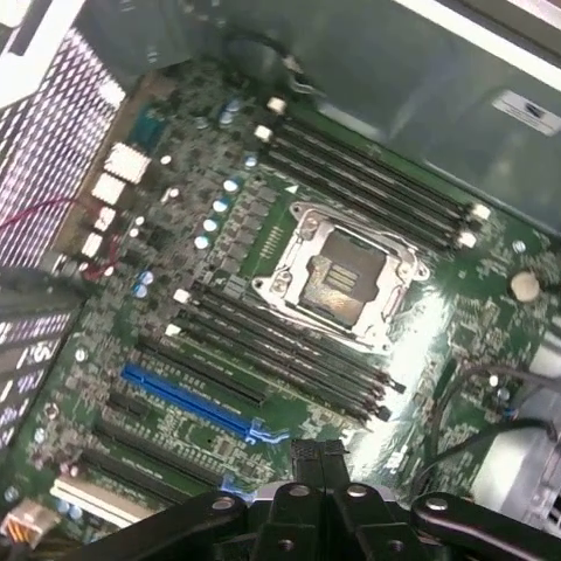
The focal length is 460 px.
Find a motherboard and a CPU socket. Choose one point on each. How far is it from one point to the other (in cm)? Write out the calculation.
Motherboard: at (300, 286), depth: about 29.9 cm
CPU socket: at (341, 277), depth: about 30.5 cm
Gap in the image plane: about 2.8 cm
Depth gap = 30.5 - 29.9 = 0.6 cm
Distance = sqrt(gap in the image plane^2 + depth gap^2) = sqrt(2.8^2 + 0.6^2) = 2.9 cm
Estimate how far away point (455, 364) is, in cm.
31.0
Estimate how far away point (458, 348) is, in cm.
31.0
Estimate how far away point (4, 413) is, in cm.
26.4
